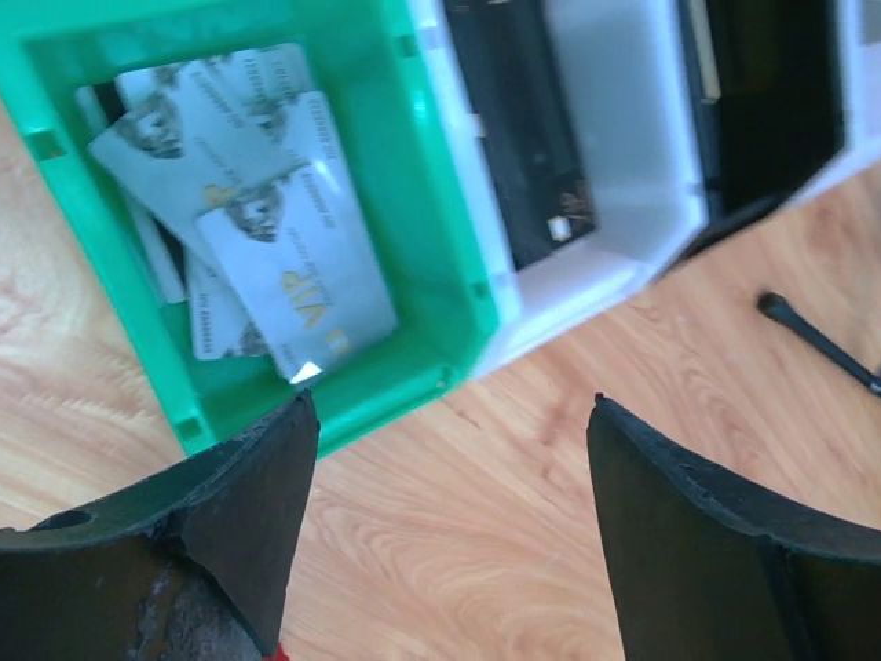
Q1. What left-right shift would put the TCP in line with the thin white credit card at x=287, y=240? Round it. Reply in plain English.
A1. Close to 7 cm to the left.

